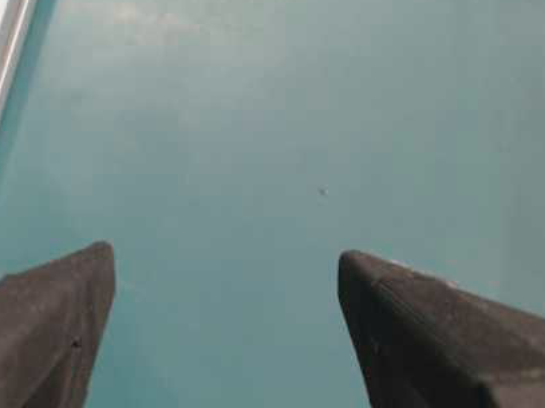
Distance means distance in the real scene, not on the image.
| line length the point at x=334, y=92 to the point at x=360, y=234 | 5.9 centimeters |
| line length the point at x=366, y=371 to the point at x=255, y=290 | 13.2 centimeters |
| line length the point at x=320, y=173 to the point at x=76, y=139 | 8.7 centimeters |
